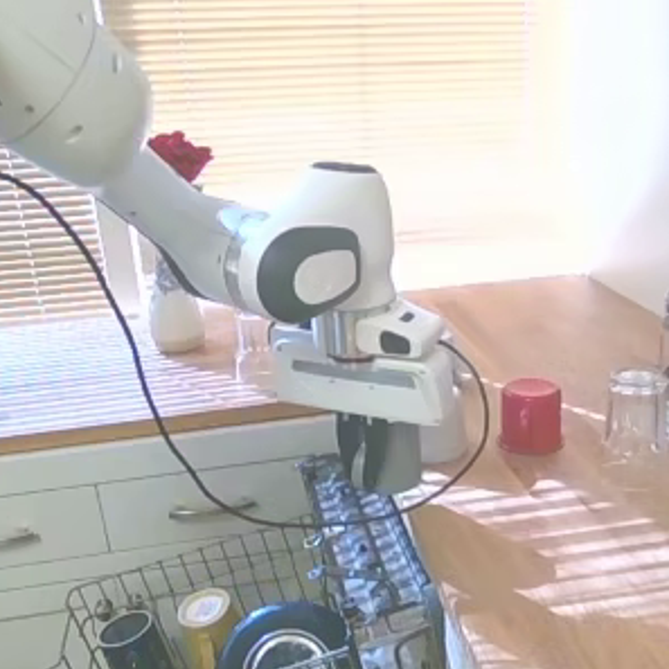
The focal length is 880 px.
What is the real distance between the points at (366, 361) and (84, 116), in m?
0.373
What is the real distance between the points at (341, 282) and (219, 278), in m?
0.111
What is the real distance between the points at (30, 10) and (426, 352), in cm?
44.9
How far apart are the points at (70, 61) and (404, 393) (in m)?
0.436
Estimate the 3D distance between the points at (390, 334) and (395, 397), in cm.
7.6
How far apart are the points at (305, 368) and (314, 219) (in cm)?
19.7
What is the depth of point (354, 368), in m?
0.905
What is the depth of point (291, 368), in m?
0.938
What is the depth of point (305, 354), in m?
0.922
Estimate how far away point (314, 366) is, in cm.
92.6
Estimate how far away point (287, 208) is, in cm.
78.2
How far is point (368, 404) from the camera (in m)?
0.913
